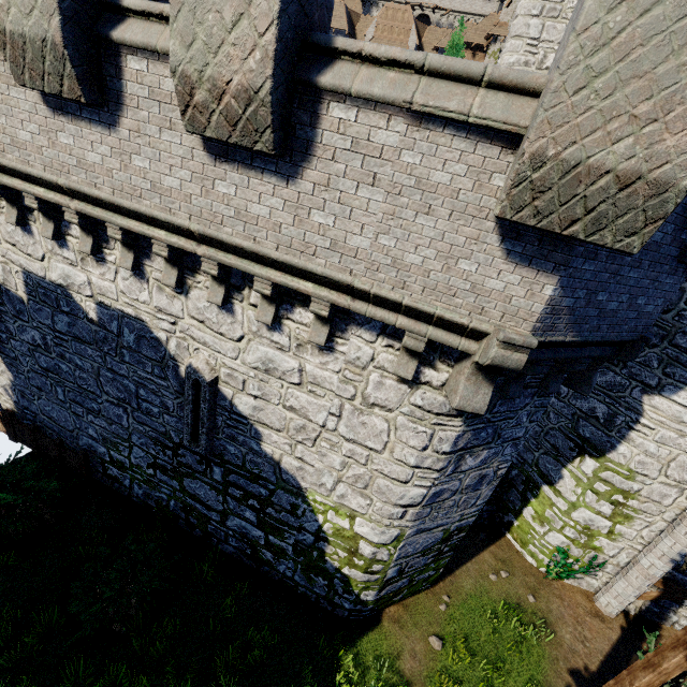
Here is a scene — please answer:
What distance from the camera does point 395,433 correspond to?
6.03 meters

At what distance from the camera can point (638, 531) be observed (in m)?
9.45

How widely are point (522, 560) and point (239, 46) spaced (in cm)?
1452

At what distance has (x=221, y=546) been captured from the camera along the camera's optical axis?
9.31 metres

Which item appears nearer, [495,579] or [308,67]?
[308,67]

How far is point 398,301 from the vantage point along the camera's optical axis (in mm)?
4555

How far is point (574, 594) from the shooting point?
416 inches

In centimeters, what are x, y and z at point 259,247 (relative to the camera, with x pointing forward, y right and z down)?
(497, -122, -139)

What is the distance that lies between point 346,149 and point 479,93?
4.96 ft

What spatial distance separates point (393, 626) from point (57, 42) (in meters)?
12.8

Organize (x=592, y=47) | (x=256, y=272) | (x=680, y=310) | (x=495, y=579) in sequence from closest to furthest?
(x=592, y=47), (x=256, y=272), (x=680, y=310), (x=495, y=579)

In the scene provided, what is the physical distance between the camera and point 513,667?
8562 mm

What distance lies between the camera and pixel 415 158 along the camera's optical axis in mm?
3939

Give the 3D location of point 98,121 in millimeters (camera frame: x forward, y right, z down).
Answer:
(5152, -3679, -3325)

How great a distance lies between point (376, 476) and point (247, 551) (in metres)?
4.91

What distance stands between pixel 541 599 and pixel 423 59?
44.3ft

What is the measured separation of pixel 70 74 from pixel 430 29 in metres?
54.5

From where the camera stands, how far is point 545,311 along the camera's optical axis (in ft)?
13.8

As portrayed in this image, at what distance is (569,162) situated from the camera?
302 centimetres

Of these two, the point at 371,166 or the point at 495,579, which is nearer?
the point at 371,166

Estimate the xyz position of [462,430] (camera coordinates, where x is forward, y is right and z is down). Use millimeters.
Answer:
(5871, 2027, 1495)

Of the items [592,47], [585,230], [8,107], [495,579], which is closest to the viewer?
[592,47]

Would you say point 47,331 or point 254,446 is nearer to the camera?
point 254,446
